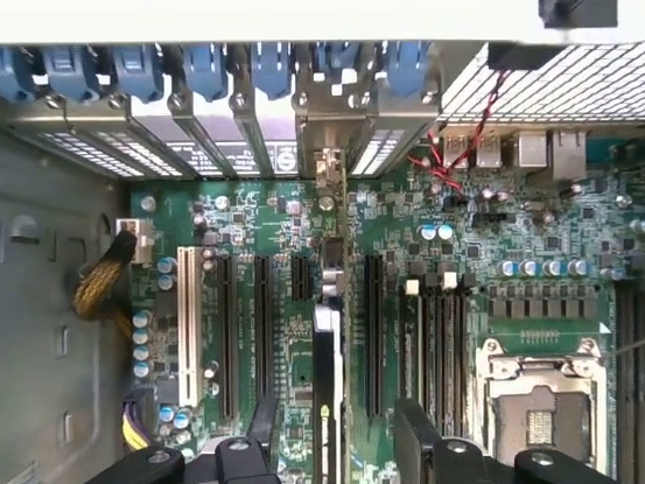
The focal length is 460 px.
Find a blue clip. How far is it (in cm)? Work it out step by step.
Position in the image: (205, 65)
Opposite edges: (185, 75), (225, 70)
Span in the image = √((225 − 185)² + (75 − 70)²) = 40 px
True span ≈ 1.2 cm
Distance = focal length × true span / span in the image = 460 × 1.2 / 40 = 13.8 cm
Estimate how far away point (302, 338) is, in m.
0.26
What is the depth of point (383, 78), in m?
0.14
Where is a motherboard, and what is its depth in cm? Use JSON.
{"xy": [479, 252], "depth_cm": 25.8}
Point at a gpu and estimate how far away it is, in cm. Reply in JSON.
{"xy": [328, 416], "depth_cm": 19.1}
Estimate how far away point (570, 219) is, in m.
0.26
